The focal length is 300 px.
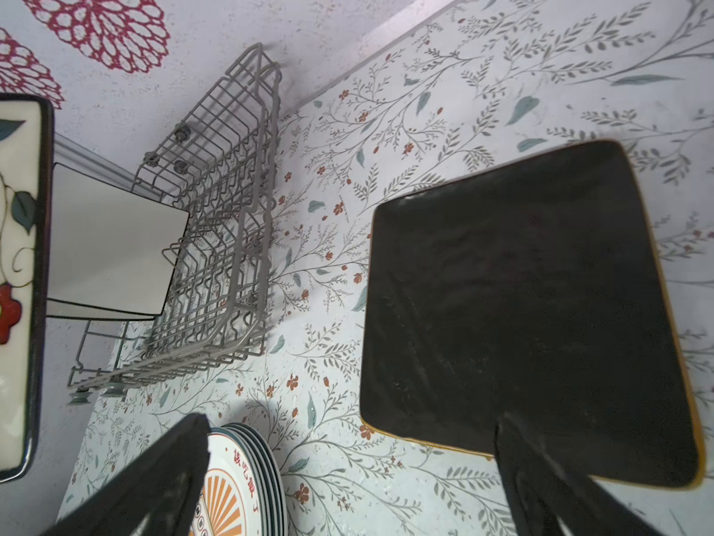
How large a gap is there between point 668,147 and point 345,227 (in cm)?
28.2

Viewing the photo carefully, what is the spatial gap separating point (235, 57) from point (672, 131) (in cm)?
57.9

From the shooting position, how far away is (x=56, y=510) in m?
0.608

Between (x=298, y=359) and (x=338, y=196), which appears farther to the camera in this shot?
(x=338, y=196)

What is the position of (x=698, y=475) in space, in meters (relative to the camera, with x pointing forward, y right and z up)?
(0.151, 0.167, -0.095)

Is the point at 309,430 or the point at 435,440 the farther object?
the point at 309,430

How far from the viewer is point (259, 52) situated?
48.2 cm

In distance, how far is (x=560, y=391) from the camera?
19.5 cm

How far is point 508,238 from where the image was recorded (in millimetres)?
238

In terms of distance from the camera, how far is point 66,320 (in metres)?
0.665

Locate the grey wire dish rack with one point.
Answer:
(220, 222)

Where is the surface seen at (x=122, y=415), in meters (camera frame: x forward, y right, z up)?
(0.539, -0.423, -0.248)

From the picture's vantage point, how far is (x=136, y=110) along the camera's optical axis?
607 millimetres

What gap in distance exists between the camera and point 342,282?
13.35 inches

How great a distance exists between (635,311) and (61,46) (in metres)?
0.830

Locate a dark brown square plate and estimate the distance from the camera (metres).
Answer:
[522,301], 0.222 metres

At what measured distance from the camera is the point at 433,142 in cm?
32.9

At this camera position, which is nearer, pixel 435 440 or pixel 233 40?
pixel 435 440

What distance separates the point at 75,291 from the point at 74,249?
0.068 meters
